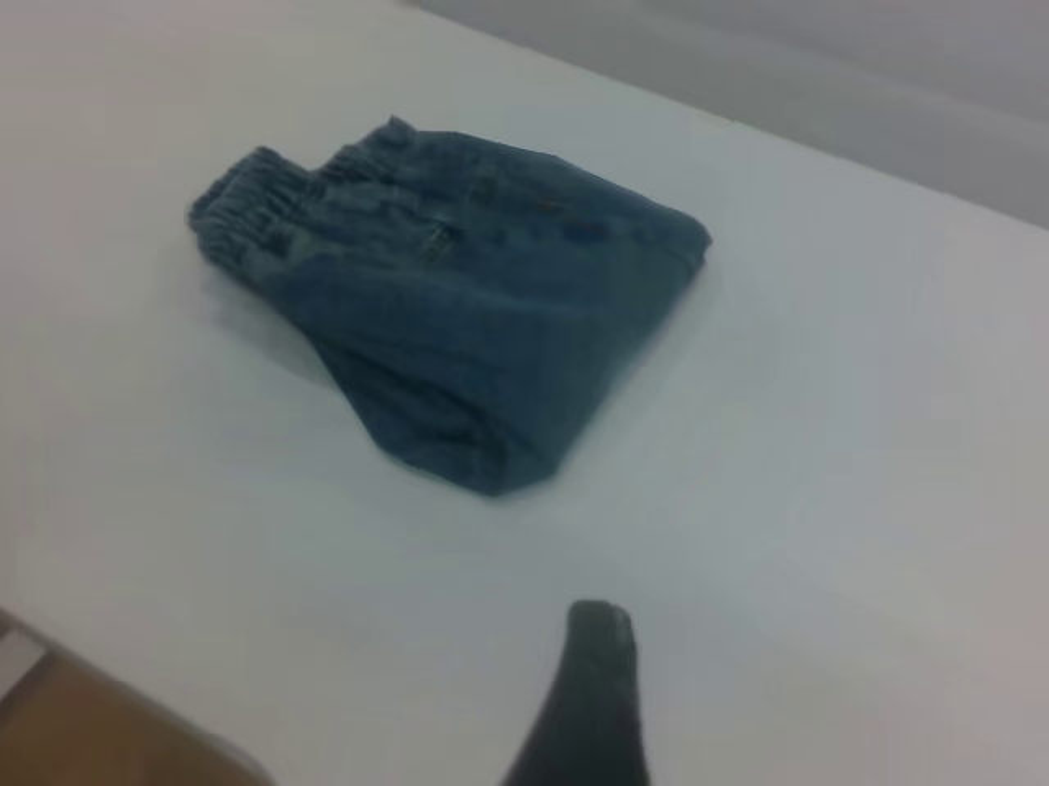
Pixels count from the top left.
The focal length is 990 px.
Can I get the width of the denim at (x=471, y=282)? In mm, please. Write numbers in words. Two hundred thirty-two millimetres.
